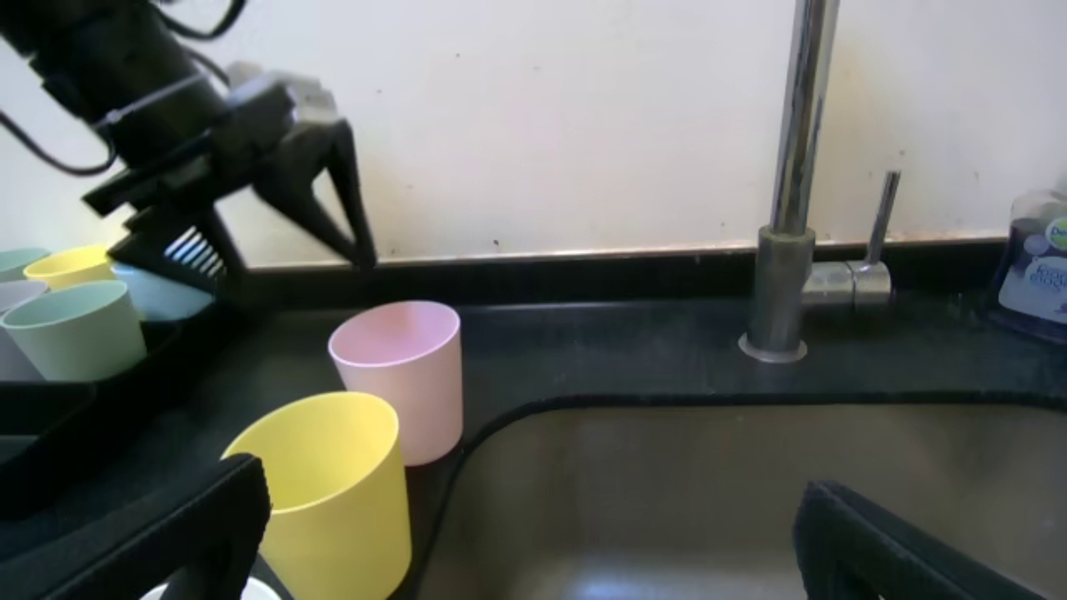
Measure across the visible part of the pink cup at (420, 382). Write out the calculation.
Physical span ≈ 7.2 cm
Edge pixels: (345, 386), (462, 381)
Span in the image = √((462 - 345)² + (386 - 381)²) = 117 px
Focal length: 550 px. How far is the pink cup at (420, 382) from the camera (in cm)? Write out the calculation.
Depth = focal length × physical span / span in the image = 550 × 7.2 / 117 = 33.8 cm
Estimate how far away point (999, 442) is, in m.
0.352
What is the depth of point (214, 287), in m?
0.315
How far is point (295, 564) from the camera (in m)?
0.231
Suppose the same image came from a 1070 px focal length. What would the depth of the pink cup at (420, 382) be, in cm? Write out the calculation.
Depth = focal length × physical span / span in the image = 1070 × 7.2 / 117 = 65.8 cm
